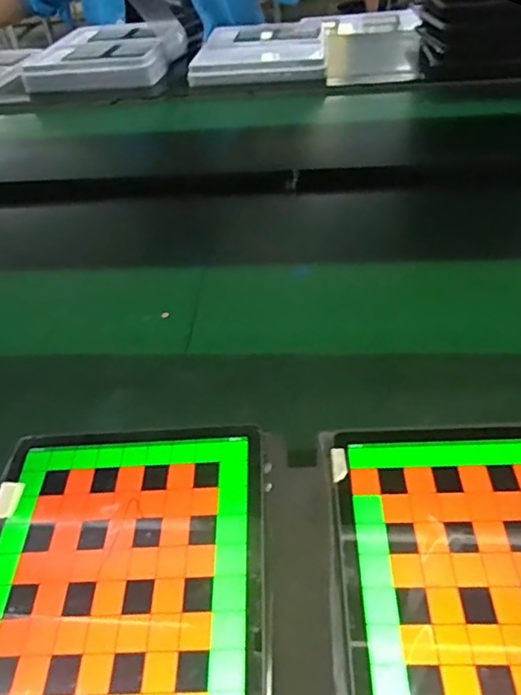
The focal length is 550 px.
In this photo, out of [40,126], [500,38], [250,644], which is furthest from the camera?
[40,126]

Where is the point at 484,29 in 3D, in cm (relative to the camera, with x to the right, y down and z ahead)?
(34.0, -48.4, 83.1)

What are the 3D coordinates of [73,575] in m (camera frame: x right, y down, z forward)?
(-0.104, 0.127, 0.305)

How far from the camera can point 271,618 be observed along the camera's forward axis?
0.284m

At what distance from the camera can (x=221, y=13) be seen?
114.5 cm

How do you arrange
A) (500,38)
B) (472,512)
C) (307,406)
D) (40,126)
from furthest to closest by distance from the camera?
1. (40,126)
2. (500,38)
3. (307,406)
4. (472,512)

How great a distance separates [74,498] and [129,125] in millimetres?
926

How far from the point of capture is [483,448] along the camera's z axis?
0.341 meters

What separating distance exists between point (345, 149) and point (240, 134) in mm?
246

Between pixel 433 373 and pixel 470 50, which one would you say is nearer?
pixel 433 373

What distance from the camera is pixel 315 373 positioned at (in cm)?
45.1

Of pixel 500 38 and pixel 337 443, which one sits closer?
pixel 337 443

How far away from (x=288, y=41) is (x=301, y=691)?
45.16 inches

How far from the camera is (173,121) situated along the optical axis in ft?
3.570

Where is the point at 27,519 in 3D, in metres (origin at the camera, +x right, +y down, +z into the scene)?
(-0.142, 0.104, 0.332)

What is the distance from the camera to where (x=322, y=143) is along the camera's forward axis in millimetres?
1258

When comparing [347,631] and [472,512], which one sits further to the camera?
[472,512]

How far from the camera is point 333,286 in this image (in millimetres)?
580

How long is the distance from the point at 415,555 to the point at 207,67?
0.923 meters

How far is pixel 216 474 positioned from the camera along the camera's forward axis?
0.342 meters

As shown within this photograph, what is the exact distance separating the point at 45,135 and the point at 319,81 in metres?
0.534

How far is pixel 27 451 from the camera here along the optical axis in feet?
1.197

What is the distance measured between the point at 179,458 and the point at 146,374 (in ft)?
0.407
